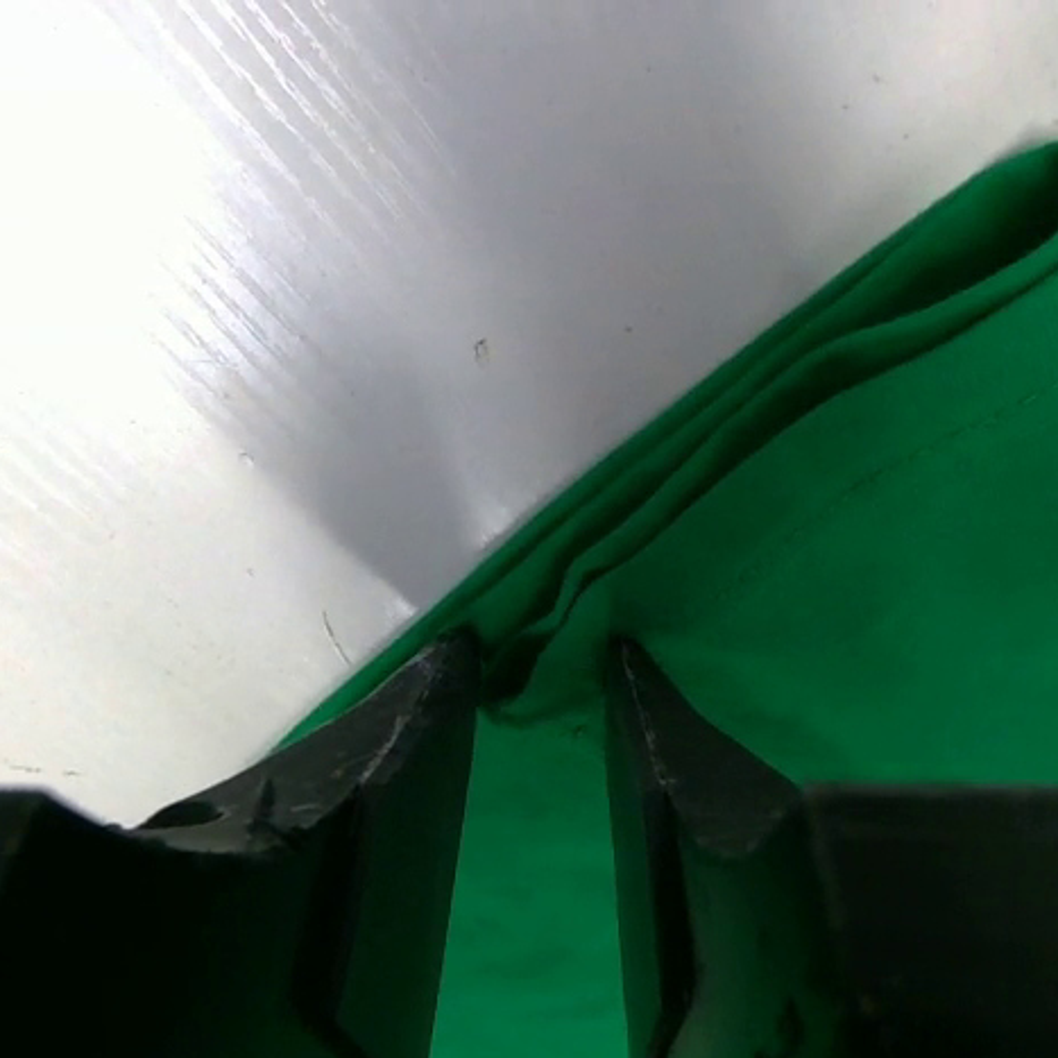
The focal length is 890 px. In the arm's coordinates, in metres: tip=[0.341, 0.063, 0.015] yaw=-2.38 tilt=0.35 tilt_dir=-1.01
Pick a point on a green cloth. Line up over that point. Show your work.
Green cloth: pixel (963, 533)
Going straight down, the gripper lands at: (537, 651)
Gap right in the picture: about 0.067 m
Gap up in the picture: about 0.022 m
Picture right, in the arm's axes = (cos(yaw), sin(yaw)) = (cos(-2.38), sin(-2.38)) = (-0.724, -0.690)
Picture up, in the arm's axes = (-sin(yaw), cos(yaw)) = (0.690, -0.724)
Move = gap right * picture right + gap up * picture up = 0.067 * (-0.724, -0.690) + 0.022 * (0.690, -0.724) = (-0.033, -0.062) m
Target = tip + move = (0.341, 0.063) + (-0.033, -0.062) = (0.308, 0.001) m
Length of the move = sqrt((-0.033)^2 + (-0.062)^2) = 0.070 m
Lined up already (within 0.02 m)? 0.070 >= 0.02, so no
